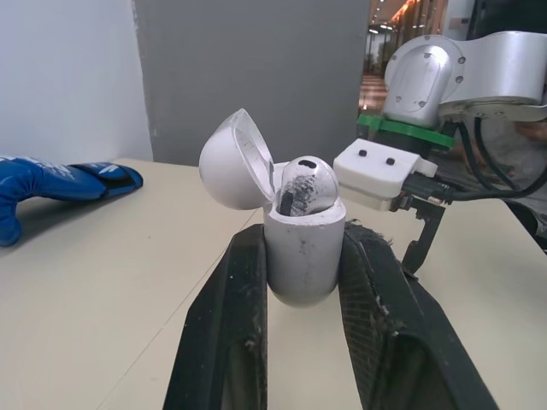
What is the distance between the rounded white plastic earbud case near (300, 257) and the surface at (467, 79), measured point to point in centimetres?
22.4 cm
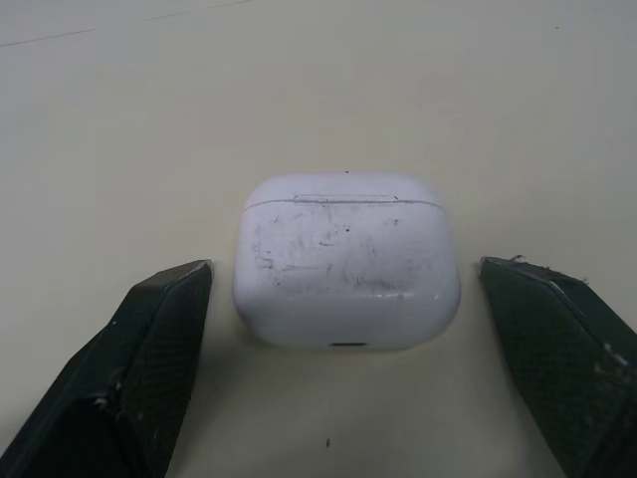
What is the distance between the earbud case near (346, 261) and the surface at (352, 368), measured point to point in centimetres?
2.6 cm
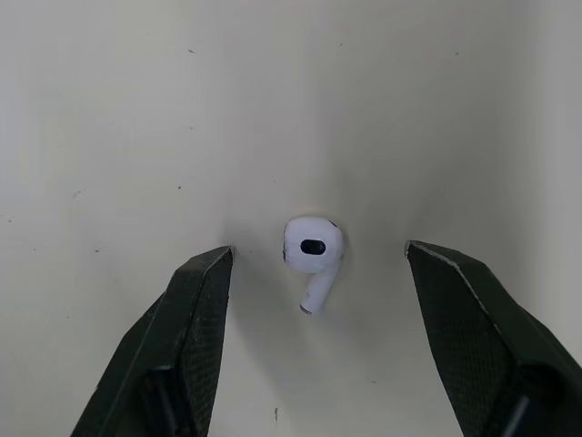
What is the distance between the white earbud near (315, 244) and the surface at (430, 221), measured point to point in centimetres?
3.3 cm
